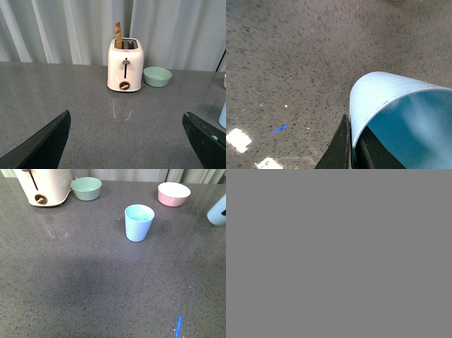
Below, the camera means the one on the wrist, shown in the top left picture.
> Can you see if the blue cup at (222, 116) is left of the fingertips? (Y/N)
N
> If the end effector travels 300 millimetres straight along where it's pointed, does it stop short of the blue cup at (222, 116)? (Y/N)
N
